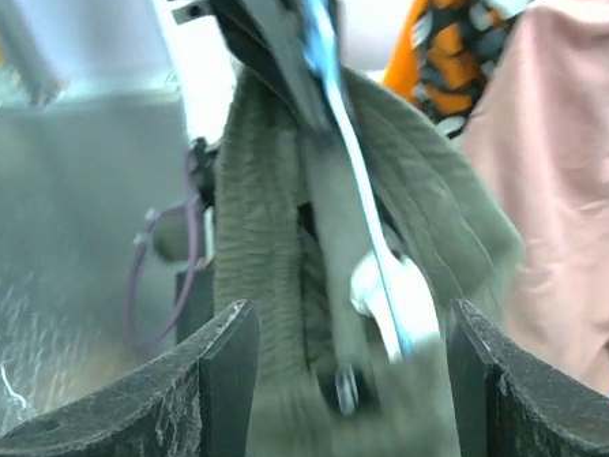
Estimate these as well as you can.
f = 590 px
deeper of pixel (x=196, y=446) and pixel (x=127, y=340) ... pixel (x=127, y=340)
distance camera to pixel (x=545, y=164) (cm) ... 41
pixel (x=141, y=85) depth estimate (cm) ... 84
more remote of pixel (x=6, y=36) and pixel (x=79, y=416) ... pixel (x=6, y=36)
